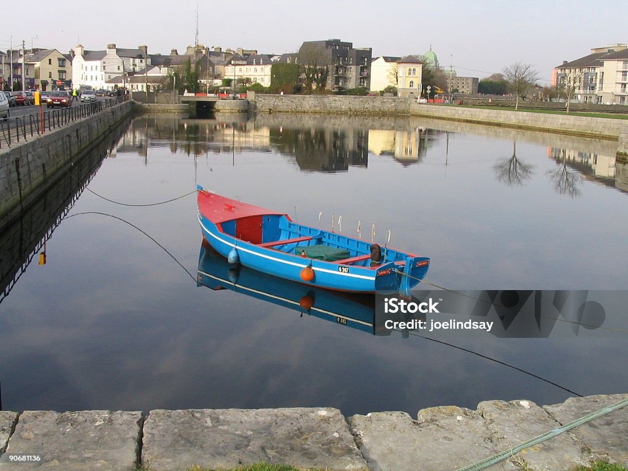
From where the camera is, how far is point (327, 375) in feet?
36.0

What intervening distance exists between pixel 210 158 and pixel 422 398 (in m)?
34.1

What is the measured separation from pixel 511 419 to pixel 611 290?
32.8ft

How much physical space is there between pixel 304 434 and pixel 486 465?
5.73ft

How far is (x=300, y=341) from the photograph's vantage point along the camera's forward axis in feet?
41.0

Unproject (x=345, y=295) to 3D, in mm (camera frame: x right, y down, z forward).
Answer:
(706, 1351, 15164)

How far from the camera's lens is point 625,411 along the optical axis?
23.8ft

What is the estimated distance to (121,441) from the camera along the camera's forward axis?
637 centimetres

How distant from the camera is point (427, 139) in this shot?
60188 millimetres

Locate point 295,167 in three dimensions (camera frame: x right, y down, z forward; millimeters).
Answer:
(-1025, -3841, 38438)

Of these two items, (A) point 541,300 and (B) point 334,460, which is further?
(A) point 541,300

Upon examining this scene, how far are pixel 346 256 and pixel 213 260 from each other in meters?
3.85

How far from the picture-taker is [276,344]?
12.3 metres

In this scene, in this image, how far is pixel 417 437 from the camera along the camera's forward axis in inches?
263

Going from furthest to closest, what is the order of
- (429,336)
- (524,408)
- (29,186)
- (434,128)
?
1. (434,128)
2. (29,186)
3. (429,336)
4. (524,408)

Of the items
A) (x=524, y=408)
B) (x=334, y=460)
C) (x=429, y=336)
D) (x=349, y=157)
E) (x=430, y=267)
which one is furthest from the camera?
(x=349, y=157)

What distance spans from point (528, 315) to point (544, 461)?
8.67 meters

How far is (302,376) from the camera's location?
35.6ft

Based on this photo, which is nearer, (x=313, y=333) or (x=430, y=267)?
(x=313, y=333)

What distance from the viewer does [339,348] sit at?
1235 centimetres

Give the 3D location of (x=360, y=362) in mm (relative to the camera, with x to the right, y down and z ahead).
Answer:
(802, 2174, 11586)

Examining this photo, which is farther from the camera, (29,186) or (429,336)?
(29,186)

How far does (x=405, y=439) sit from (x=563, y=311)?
9.36m
